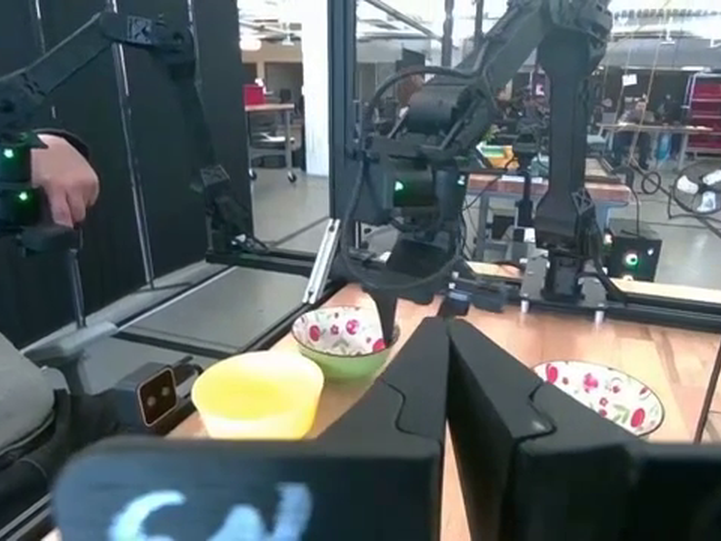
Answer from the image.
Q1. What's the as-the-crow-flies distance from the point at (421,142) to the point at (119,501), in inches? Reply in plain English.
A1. ~16.7 in

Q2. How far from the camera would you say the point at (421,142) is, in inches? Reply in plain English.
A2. Depth: 17.0 in.

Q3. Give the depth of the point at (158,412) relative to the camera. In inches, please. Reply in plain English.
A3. The point at (158,412) sits about 18.3 in away.

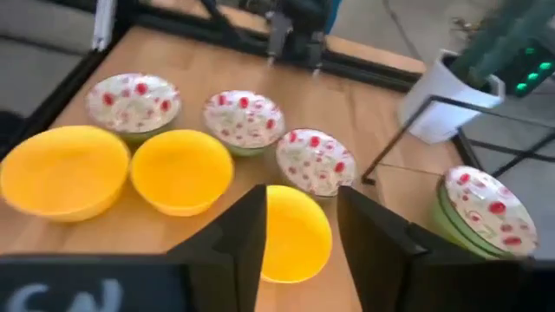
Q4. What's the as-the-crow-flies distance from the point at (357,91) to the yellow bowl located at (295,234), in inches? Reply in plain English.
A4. ~18.3 in

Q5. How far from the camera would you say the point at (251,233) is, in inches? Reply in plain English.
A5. Depth: 2.7 in.

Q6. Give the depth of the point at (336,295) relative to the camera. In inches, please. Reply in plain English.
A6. The point at (336,295) sits about 13.8 in away.

